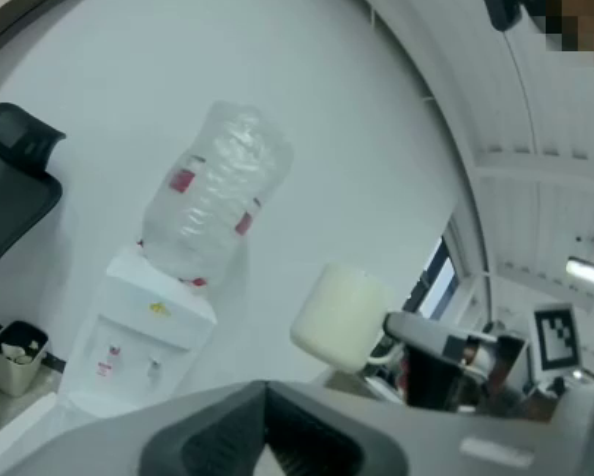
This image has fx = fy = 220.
1. What is the depth value of pixel 116,407?
It's about 35.2 centimetres away.
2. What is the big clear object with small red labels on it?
It is a large plastic water bottle sitting on a water dispenser.
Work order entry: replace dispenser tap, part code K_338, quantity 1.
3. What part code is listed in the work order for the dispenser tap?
The part code listed is K_338.
4. What is the depth value of the cup at 343,315?
Depth: 20.0 centimetres.
5. Next: pixel 214,220 or pixel 82,311, which is closer to the camera?
Pixel 214,220 is closest.
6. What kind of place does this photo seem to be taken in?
It looks like an indoor room with plain white walls and a white paneled ceiling.
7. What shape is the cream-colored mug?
The mug is roughly cylindrical.
